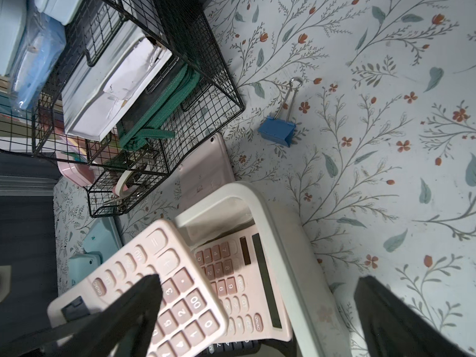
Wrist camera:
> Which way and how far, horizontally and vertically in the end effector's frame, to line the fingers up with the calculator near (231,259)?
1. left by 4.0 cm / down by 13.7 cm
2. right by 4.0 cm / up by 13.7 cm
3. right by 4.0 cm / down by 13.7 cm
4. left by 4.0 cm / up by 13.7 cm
1
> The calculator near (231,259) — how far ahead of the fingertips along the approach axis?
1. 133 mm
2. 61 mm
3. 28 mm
1
